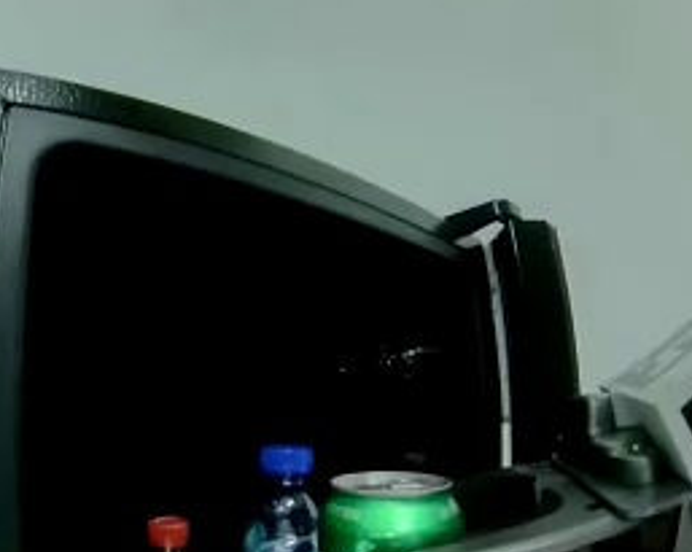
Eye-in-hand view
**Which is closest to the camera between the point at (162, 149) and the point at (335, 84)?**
The point at (162, 149)

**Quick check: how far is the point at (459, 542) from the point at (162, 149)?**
19.7 cm

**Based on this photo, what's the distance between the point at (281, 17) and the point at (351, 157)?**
49.5 cm

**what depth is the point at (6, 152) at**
11.3 cm

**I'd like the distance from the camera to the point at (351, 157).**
88.6 cm

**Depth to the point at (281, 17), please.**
105.3 cm

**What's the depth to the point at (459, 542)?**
14.0 cm

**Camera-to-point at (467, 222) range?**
34.7 cm

